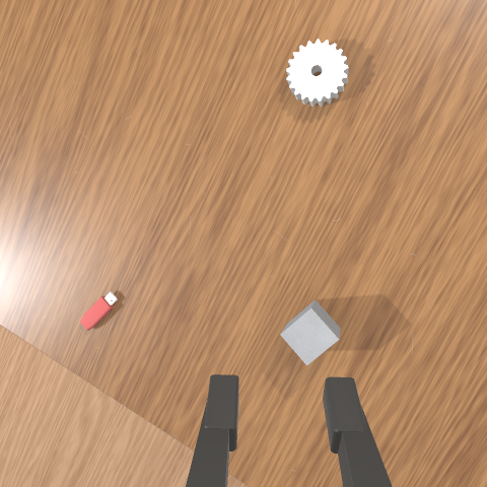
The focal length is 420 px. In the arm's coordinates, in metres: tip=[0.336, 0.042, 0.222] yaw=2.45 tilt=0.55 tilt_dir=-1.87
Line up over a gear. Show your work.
Gear: pixel (312, 64)
Going straight down, the gripper lands at: (318, 301)
Offset right in the image ≈ -0.006 m
Offset up in the image ≈ 0.153 m
Image right, in the arm's axes = (cos(yaw), sin(yaw)) = (cos(2.45), sin(2.45)) = (-0.770, 0.638)
Image up, in the arm's axes = (-sin(yaw), cos(yaw)) = (-0.638, -0.770)
Move = offset right × image right + offset up × image up = -0.006 × (-0.770, 0.638) + 0.153 × (-0.638, -0.770) = (-0.093, -0.122) m
Target = tip + move = (0.336, 0.042) + (-0.093, -0.122) = (0.243, -0.080) m
Distance to move = √((-0.093)² + (-0.122)²) = 0.153 m
Lined up already (within 0.02 m)? 0.153 ≥ 0.02, so no
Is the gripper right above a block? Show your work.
Block: pixel (310, 333)
Going straight down, the gripper lands at: (318, 301)
Offset right in the image ≈ -0.001 m
Offset up in the image ≈ -0.014 m
Image right, in the arm's axes = (cos(yaw), sin(yaw)) = (cos(2.45), sin(2.45)) = (-0.770, 0.638)
Image up, in the arm's axes = (-sin(yaw), cos(yaw)) = (-0.638, -0.770)
Move = offset right × image right + offset up × image up = -0.001 × (-0.770, 0.638) + (-0.014) × (-0.638, -0.770) = (0.010, 0.010) m
Target = tip + move = (0.336, 0.042) + (0.010, 0.010) = (0.346, 0.052) m
Distance to move = √(0.010² + 0.010²) = 0.014 m
Lined up (within 0.02 m)? 0.014 < 0.02, so yes
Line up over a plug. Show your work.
Plug: pixel (98, 310)
Going straight down, the gripper lands at: (318, 301)
Offset right in the image ≈ -0.162 m
Offset up in the image ≈ -0.016 m
Image right, in the arm's axes = (cos(yaw), sin(yaw)) = (cos(2.45), sin(2.45)) = (-0.770, 0.638)
Image up, in the arm's axes = (-sin(yaw), cos(yaw)) = (-0.638, -0.770)
Move = offset right × image right + offset up × image up = -0.162 × (-0.770, 0.638) + (-0.016) × (-0.638, -0.770) = (0.135, -0.091) m
Target = tip + move = (0.336, 0.042) + (0.135, -0.091) = (0.471, -0.049) m
Distance to move = √(0.135² + (-0.091)²) = 0.163 m
Lined up already (within 0.02 m)? 0.163 ≥ 0.02, so no
